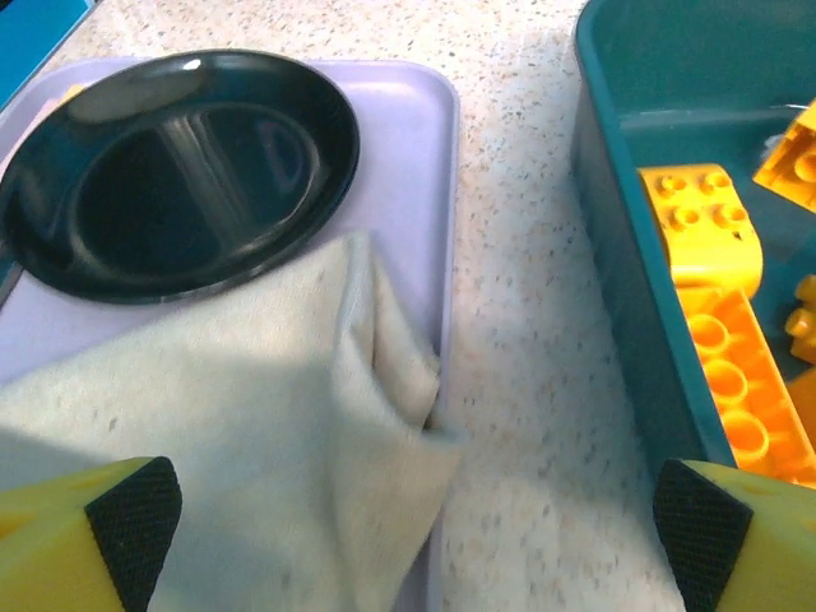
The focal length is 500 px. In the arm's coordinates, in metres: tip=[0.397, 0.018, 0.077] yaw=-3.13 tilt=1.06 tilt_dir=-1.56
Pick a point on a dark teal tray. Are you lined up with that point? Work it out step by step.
Dark teal tray: at (692, 82)
Going straight down, the gripper lands at: (415, 521)
Gap right in the picture ≈ 0.121 m
Gap up in the picture ≈ 0.178 m
Picture right, in the arm's axes = (cos(yaw), sin(yaw)) = (cos(-3.13), sin(-3.13)) = (-1.000, -0.012)
Picture up, in the arm's axes = (-sin(yaw), cos(yaw)) = (0.012, -1.000)
Move = gap right × picture right + gap up × picture up = 0.121 × (-1.000, -0.012) + 0.178 × (0.012, -1.000) = (-0.119, -0.179) m
Goal = tip + move = (0.397, 0.018) + (-0.119, -0.179) = (0.278, -0.161) m
Length of the move = √((-0.119)² + (-0.179)²) = 0.215 m
Lined up (within 0.02 m)? 0.215 ≥ 0.02, so no
